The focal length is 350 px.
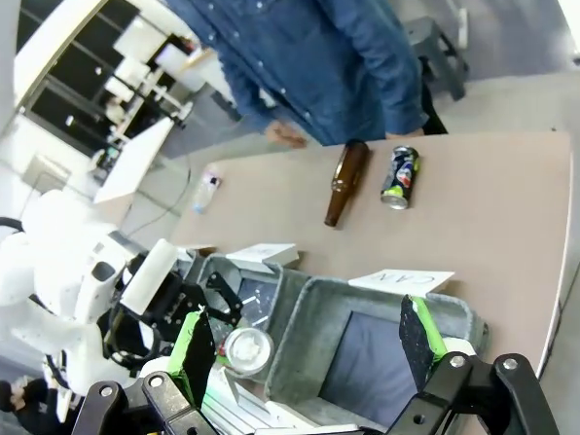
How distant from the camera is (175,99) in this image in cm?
509.5

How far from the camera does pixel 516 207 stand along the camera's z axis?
0.479 meters

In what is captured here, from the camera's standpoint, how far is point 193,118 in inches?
196.42

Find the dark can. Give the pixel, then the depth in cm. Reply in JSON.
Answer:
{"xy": [399, 175], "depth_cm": 62.1}

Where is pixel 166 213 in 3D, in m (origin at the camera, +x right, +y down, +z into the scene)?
(-1.159, -0.042, 3.218)

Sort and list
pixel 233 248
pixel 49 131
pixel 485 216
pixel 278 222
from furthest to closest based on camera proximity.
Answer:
pixel 49 131 → pixel 233 248 → pixel 278 222 → pixel 485 216

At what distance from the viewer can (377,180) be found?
28.05 inches

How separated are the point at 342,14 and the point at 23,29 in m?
5.922

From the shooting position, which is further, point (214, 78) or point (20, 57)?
point (20, 57)

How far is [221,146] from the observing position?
375.5 cm

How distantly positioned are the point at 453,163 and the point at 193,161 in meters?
3.863

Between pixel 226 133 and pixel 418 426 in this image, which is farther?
pixel 226 133

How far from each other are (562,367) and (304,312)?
1031mm

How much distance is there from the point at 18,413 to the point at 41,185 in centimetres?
438.5

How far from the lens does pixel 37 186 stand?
475.6cm

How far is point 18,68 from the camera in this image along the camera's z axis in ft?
13.420

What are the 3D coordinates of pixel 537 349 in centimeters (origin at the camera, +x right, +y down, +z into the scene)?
(32.8, 17.2, 36.5)

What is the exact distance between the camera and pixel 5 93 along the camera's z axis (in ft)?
11.726
